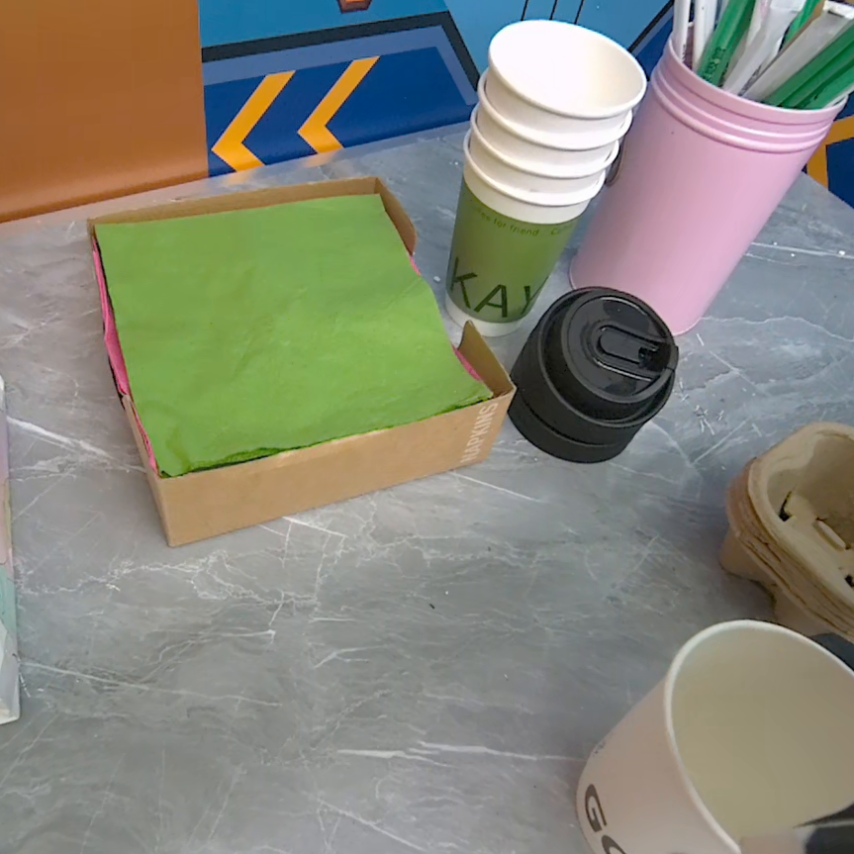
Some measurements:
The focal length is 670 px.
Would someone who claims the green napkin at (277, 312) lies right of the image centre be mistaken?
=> Yes.
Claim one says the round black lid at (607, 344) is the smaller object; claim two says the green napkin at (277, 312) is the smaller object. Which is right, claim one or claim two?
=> Claim one.
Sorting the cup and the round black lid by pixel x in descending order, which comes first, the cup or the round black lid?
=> The cup.
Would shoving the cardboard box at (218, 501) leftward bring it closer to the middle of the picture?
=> No.
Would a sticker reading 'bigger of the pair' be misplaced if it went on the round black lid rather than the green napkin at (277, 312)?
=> Yes.
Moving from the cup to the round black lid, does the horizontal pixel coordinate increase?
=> No.
